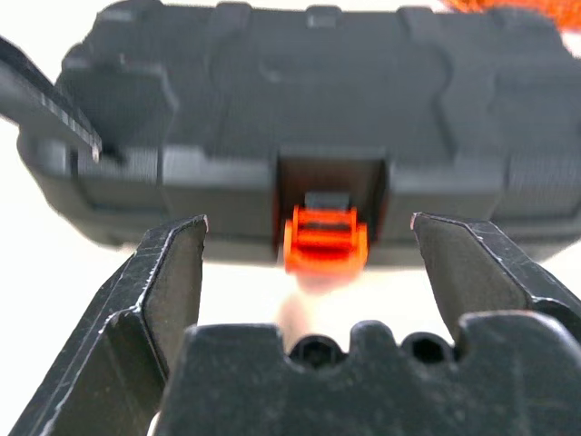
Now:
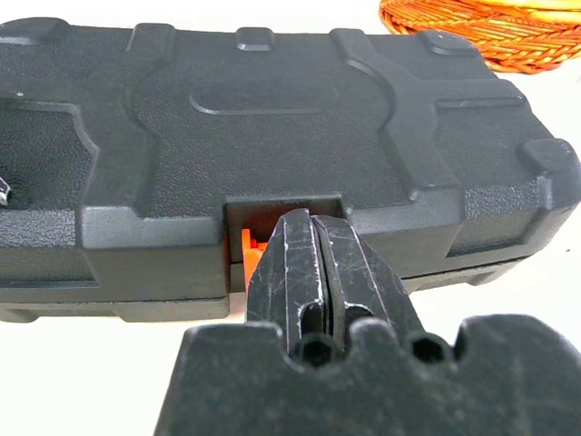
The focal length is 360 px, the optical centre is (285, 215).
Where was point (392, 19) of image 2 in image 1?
out of view
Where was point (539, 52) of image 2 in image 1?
out of view
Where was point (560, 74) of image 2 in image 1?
out of view
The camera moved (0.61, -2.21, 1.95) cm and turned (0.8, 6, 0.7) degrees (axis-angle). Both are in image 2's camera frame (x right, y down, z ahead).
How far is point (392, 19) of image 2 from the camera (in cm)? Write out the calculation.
In image 1: out of view, so can't triangulate
Estimated depth ≈ 29.4 cm
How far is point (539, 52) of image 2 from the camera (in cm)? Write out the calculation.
In image 1: out of view, so can't triangulate
Estimated depth ≈ 26.1 cm
